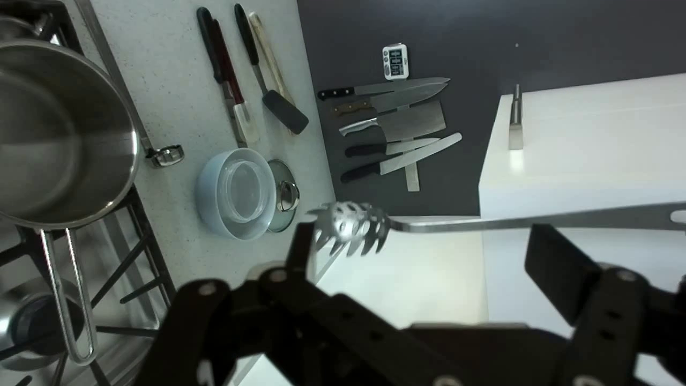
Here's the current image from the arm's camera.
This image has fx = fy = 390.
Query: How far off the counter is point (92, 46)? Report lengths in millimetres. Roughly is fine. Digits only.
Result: 0
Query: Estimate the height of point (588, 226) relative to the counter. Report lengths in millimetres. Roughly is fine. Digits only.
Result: 605
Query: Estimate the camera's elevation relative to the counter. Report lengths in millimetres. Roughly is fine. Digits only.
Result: 552
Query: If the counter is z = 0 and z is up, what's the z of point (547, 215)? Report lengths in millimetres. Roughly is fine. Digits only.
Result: 569
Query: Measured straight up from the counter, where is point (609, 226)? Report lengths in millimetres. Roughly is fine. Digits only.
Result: 623
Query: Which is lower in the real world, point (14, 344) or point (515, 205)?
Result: point (14, 344)
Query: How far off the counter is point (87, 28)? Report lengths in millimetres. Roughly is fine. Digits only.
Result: 0
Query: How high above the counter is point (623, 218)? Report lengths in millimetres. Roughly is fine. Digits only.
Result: 634
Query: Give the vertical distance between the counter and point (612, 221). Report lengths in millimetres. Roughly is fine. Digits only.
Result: 625
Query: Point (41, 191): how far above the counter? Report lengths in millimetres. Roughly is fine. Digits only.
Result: 52
